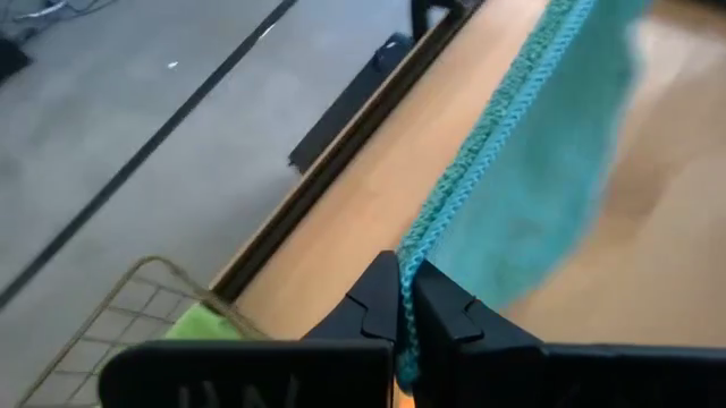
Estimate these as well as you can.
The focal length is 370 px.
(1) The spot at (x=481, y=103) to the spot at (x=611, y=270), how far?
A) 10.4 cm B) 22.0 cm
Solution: B
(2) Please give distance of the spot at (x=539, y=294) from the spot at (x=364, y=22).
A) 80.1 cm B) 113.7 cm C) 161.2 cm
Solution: C
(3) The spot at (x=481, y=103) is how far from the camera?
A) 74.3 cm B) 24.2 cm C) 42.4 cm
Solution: C
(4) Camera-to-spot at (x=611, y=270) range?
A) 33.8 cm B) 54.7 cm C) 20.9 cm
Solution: A
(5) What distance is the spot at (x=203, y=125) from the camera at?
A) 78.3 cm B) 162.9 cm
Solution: B
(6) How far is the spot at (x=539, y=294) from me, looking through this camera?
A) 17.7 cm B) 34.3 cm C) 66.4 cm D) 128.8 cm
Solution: B
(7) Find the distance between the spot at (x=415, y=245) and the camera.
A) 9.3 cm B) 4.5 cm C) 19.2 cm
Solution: A
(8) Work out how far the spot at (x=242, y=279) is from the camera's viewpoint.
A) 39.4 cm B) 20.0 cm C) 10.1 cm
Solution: A
